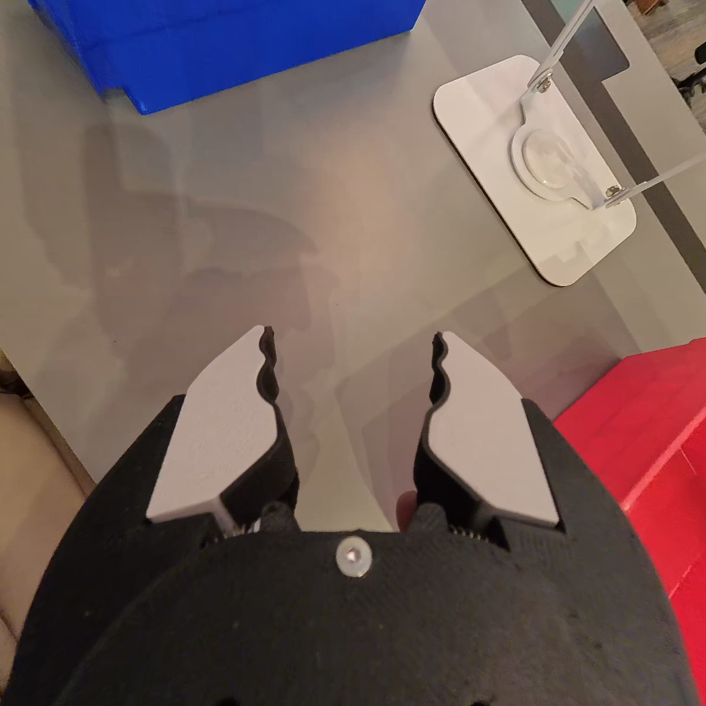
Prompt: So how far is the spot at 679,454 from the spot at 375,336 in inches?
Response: 12.9

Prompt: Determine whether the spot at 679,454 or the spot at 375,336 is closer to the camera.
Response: spot at 375,336

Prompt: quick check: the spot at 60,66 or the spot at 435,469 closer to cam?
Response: spot at 435,469

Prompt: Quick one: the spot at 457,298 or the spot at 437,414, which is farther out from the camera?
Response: spot at 457,298

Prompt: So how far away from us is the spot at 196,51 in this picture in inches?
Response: 7.4

